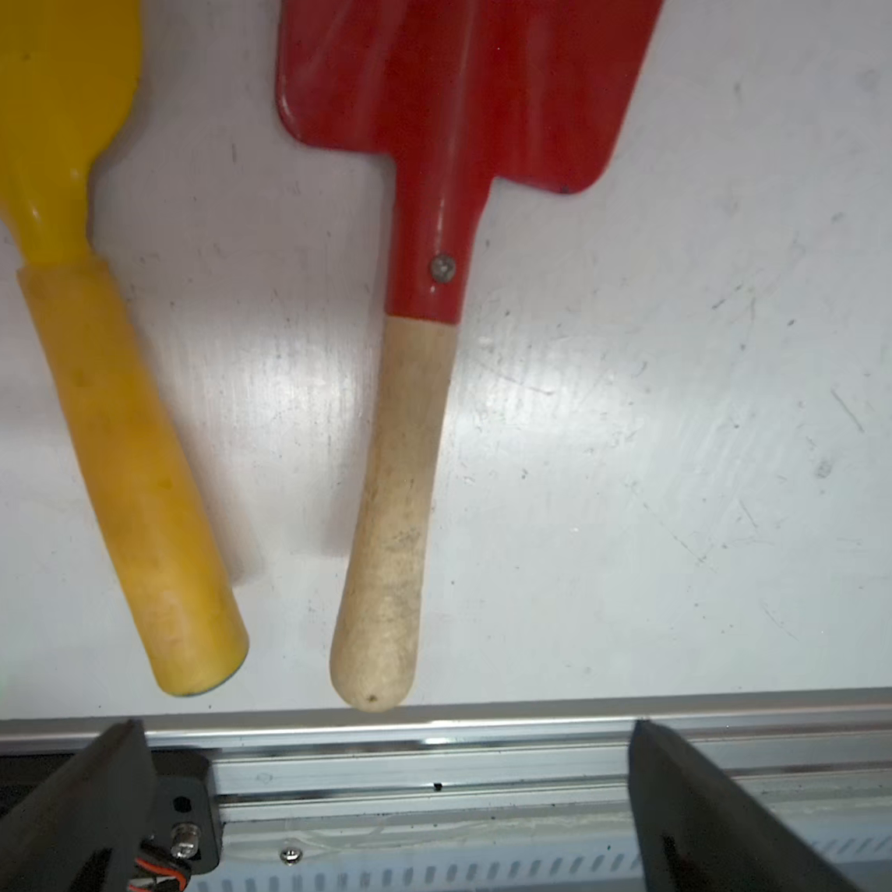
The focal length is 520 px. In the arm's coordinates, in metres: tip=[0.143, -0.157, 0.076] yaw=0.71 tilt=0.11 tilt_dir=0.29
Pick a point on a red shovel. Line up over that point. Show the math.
Red shovel: at (483, 89)
Spot straight below the gripper: (371, 624)
Offset right in the image: about 0.026 m
Offset up in the image: about 0.100 m
Image right, in the arm's axes = (cos(yaw), sin(yaw)) = (cos(0.71), sin(0.71)) = (0.758, 0.652)
Image up, in the arm's axes = (-sin(yaw), cos(yaw)) = (-0.652, 0.758)
Move = offset right * image right + offset up * image up = 0.026 * (0.758, 0.652) + 0.100 * (-0.652, 0.758) = (-0.045, 0.093) m
Goal = tip + move = (0.143, -0.157) + (-0.045, 0.093) = (0.098, -0.064) m
Distance to move = sqrt((-0.045)^2 + 0.093^2) = 0.103 m
Already lined up (within 0.02 m)? 0.103 >= 0.02, so no
